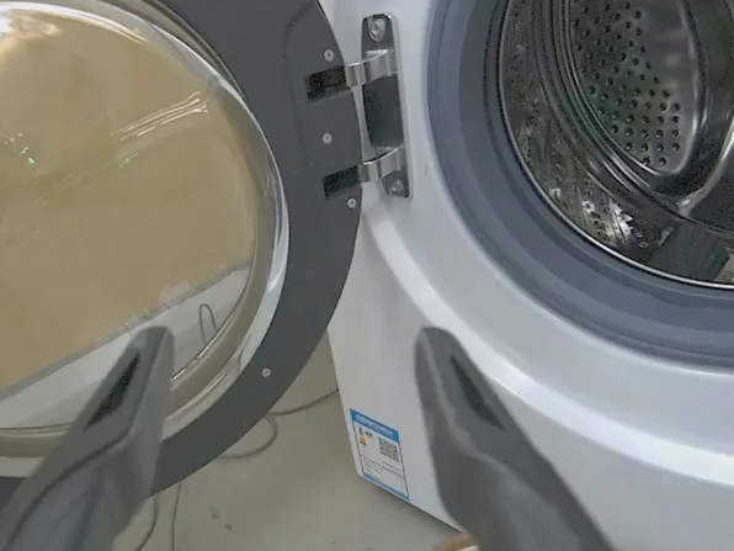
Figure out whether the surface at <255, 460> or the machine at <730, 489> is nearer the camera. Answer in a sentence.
Comparing how far the machine at <730, 489> and the surface at <255, 460> are from the camera, the nearer is the machine at <730, 489>.

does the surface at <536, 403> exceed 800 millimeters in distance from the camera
No

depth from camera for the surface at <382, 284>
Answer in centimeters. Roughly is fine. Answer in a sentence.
From the lens, the surface at <382, 284> is about 55 centimeters away.

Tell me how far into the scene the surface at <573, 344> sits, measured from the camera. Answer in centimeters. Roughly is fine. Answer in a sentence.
Measured from the camera, the surface at <573, 344> is 48 centimeters away.

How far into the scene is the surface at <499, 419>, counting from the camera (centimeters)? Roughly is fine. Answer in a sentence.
The z-distance from the camera to the surface at <499, 419> is 9 centimeters.

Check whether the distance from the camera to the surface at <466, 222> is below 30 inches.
Yes

